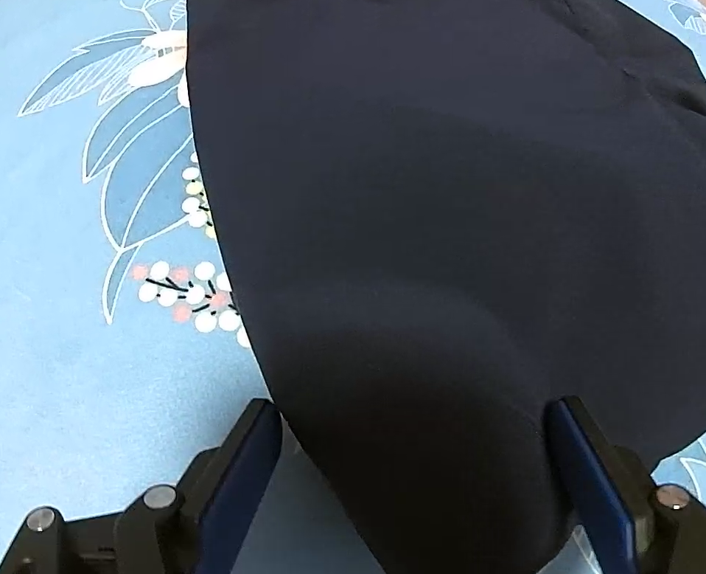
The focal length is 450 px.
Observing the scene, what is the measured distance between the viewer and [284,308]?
0.413ft

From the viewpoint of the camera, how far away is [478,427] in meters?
0.099

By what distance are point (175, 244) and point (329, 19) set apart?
10.6 cm

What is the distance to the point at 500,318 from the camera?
0.370 feet

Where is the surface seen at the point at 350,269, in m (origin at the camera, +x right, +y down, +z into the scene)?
(-0.001, -0.005, 0.122)

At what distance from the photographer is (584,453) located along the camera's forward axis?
80 millimetres

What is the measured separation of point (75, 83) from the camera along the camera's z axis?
22.0cm

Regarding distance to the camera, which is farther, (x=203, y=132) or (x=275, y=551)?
(x=203, y=132)

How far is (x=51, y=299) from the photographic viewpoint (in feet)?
0.500

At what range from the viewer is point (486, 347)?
107mm

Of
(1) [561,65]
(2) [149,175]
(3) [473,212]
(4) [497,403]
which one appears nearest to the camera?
(4) [497,403]

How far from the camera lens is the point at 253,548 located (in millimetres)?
117

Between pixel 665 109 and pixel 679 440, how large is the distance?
0.141m

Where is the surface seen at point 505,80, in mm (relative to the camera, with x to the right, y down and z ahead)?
(55, -77, 150)

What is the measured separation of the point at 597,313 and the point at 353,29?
0.443 ft

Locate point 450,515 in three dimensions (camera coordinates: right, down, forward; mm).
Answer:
(22, 55, 98)

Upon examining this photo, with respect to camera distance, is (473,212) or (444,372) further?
(473,212)

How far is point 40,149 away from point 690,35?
56.0 centimetres

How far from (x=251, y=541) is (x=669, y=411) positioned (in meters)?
0.136

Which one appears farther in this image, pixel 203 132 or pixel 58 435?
pixel 203 132

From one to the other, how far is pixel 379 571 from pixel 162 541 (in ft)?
0.249

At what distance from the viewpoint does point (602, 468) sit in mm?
73

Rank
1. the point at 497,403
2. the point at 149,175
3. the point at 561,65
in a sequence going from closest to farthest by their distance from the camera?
the point at 497,403 → the point at 561,65 → the point at 149,175
